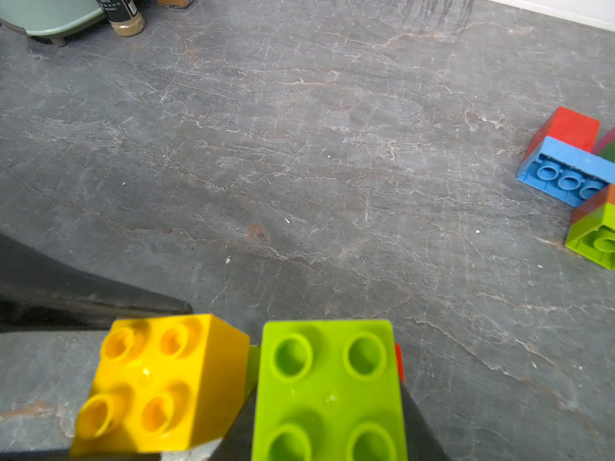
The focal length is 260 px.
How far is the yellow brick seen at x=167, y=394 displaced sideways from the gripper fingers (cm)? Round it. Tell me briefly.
Should be 4 centimetres left.
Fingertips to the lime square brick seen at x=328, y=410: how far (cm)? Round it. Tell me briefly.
The lime square brick seen at x=328, y=410 is 4 centimetres away.
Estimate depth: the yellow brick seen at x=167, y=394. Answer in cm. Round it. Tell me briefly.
The depth is 7 centimetres.
